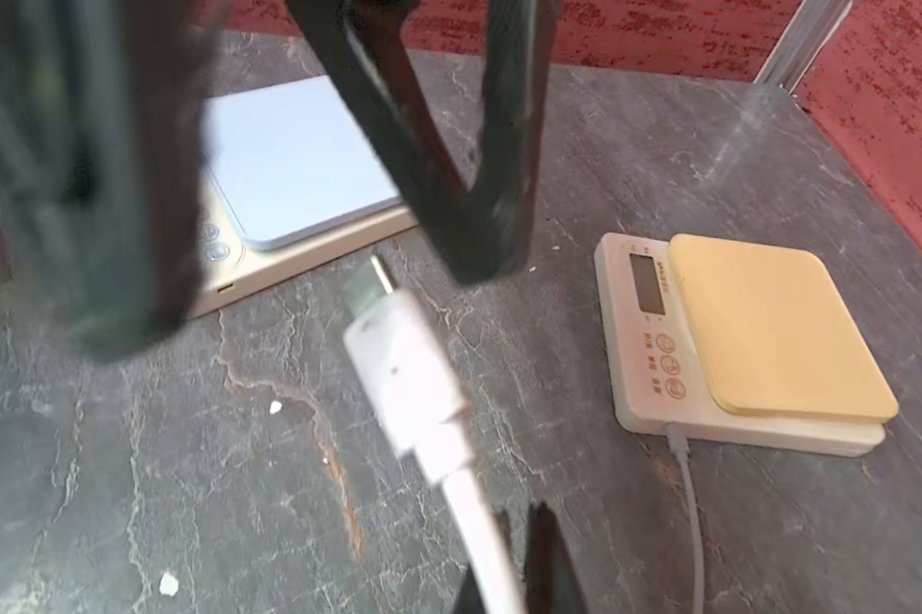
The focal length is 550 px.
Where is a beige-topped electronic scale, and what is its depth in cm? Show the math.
Position in the image: (740, 358)
Edges: (604, 327), (872, 356)
Size in the image = sqrt((872 - 604)**2 + (356 - 327)**2) = 270 px
True size ~ 17.7 cm
Distance = focal length * true size / size in the image = 550 * 17.7 / 270 = 36.1 cm
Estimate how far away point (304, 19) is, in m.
0.118
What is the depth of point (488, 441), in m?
0.302
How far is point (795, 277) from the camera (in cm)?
39.5
